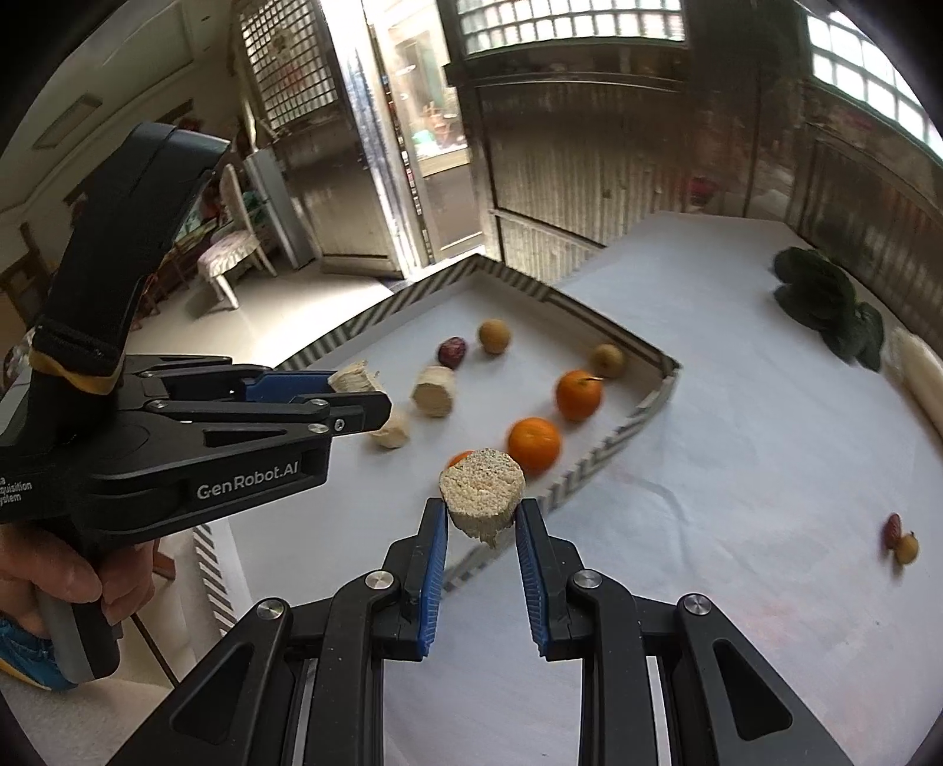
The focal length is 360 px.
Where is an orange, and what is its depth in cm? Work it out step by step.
Pixel: (531, 437)
Edge pixels: (515, 423), (553, 462)
Size in pixels = √((553 - 515)² + (462 - 423)²) = 54 px
Real size ≈ 3.1 cm
Distance from the camera = focal length × real size / size in pixels = 360 × 3.1 / 54 = 20.7 cm
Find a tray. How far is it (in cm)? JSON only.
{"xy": [299, 546], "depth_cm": 21.2}
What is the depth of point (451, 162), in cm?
160.0
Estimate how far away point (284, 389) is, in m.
0.155
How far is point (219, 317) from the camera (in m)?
2.227
